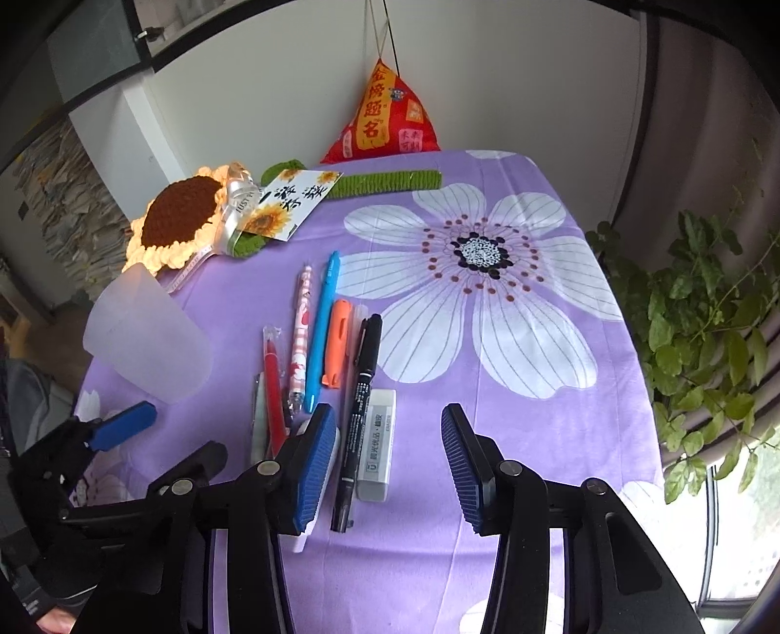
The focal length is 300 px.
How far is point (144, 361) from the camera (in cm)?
15.8
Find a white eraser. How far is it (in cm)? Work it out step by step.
Location: (378, 444)
Edge pixels: (362, 444), (392, 447)
Apparent size = √((392 - 362)² + (447 - 444)²) = 30 px
Actual size ≈ 1.6 cm
Distance = focal length × actual size / apparent size = 300 × 1.6 / 30 = 16.0 cm
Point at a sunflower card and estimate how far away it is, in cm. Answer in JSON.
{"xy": [288, 205], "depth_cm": 28.2}
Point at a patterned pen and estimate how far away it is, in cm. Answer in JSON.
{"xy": [301, 332], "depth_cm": 20.7}
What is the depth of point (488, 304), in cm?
20.8
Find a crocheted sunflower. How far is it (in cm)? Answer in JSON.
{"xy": [181, 220], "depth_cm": 27.3}
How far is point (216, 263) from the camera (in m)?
0.292
